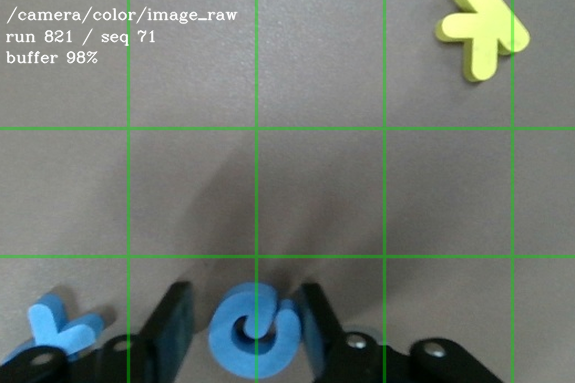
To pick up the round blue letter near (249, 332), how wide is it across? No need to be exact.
roughly 3 cm

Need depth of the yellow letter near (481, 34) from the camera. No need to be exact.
14 cm.

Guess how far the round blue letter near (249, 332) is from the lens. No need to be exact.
The camera is 14 cm from the round blue letter near (249, 332).

